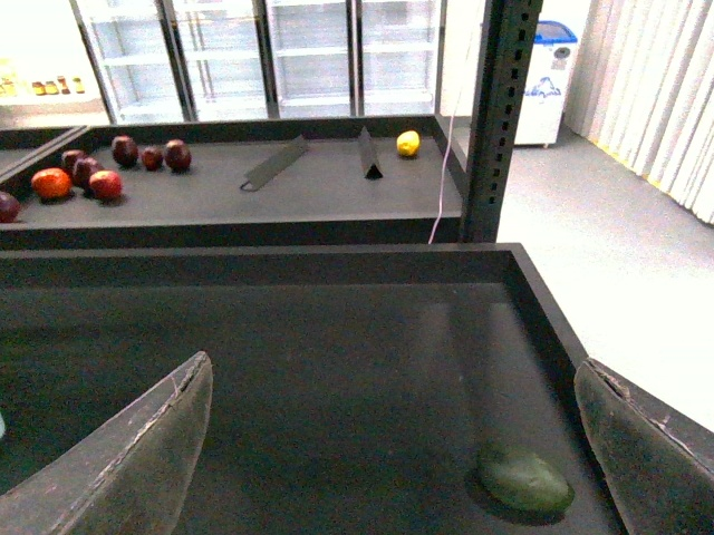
Could you estimate how far the point at (511, 244) is from the camera, in inches? Answer in a sentence.
It's roughly 31 inches from the lens.
Is the distance from the camera to the point at (486, 190) greater than the distance to the point at (610, 448)? (yes/no)
Yes.
Do you think the point at (365, 180) or the point at (409, 363) is closer to the camera? Tell me briefly.
Should be the point at (409, 363).
is the point at (411, 230) closer than 60 inches to the camera
(yes/no)
Yes.
Camera distance of the point at (112, 177), in inches? Answer in a sentence.
I'd estimate 46 inches.
Between the point at (411, 230) and the point at (610, 448), what's the distance, in inches? Answer in a sentence.
They're about 32 inches apart.
